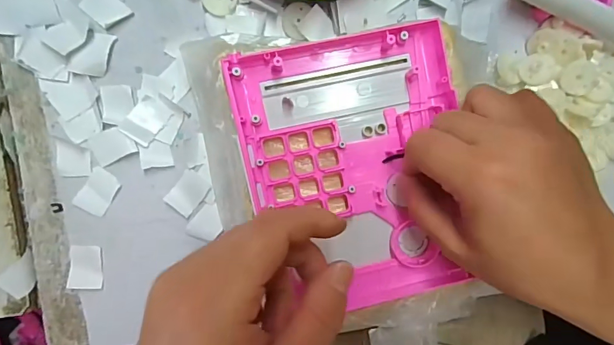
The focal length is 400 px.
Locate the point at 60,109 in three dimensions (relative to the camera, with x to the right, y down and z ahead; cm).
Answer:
(-15.7, -4.0, 27.4)

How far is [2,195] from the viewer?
0.270 meters

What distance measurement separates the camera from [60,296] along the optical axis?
11.07 inches

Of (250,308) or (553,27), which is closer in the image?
(250,308)

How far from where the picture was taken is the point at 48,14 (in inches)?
10.58

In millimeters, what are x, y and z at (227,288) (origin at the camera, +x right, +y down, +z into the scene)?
(-29, 44, 152)

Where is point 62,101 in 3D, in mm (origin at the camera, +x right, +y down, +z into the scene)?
(-155, -45, 274)

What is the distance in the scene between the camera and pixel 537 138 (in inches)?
6.90

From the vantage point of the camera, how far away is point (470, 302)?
26.5 cm

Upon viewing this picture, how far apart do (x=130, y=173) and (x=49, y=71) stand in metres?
0.079

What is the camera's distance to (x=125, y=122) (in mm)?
272

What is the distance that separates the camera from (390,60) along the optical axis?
0.247 meters

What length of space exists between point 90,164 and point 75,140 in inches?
0.70

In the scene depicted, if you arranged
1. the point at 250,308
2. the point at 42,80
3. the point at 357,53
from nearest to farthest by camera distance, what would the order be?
1. the point at 250,308
2. the point at 357,53
3. the point at 42,80

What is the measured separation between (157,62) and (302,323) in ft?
0.654

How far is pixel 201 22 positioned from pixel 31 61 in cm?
10.7

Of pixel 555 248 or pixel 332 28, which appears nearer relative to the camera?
pixel 555 248

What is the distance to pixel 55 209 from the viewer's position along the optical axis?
0.279 metres

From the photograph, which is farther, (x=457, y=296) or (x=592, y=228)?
(x=457, y=296)

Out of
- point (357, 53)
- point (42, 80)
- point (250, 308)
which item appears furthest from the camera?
point (42, 80)

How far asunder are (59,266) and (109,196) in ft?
0.189

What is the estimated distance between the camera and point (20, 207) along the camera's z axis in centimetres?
27.8

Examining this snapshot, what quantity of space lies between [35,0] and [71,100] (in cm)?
6.3
